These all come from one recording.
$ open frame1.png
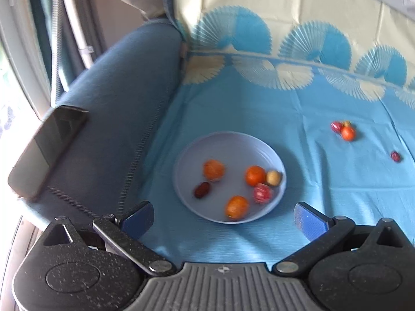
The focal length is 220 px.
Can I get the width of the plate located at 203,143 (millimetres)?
198
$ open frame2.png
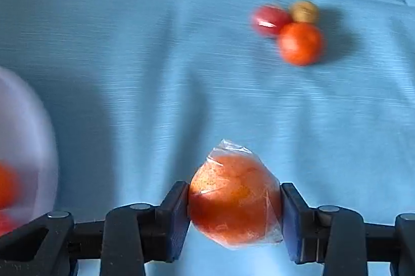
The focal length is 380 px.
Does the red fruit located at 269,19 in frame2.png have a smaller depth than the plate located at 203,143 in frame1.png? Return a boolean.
True
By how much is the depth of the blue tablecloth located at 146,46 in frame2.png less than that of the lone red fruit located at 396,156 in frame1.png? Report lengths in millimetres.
98
